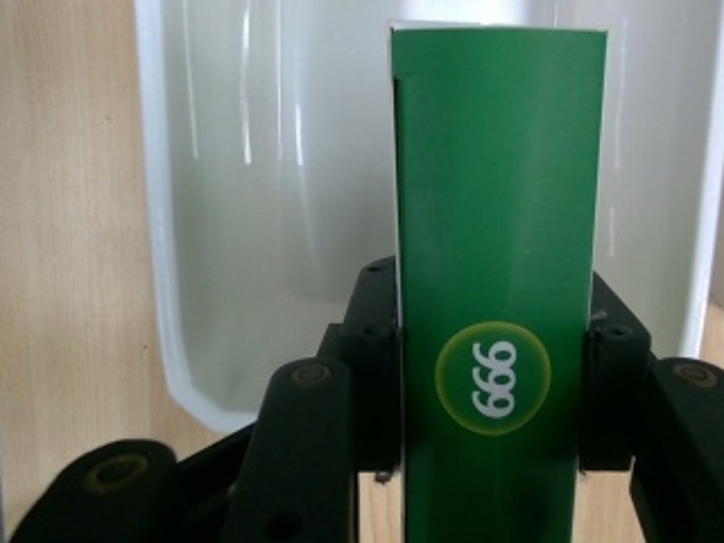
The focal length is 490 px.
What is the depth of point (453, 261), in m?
0.076
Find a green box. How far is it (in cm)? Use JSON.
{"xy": [498, 87], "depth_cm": 7.1}
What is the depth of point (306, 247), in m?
0.271
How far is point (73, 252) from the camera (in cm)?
25.7
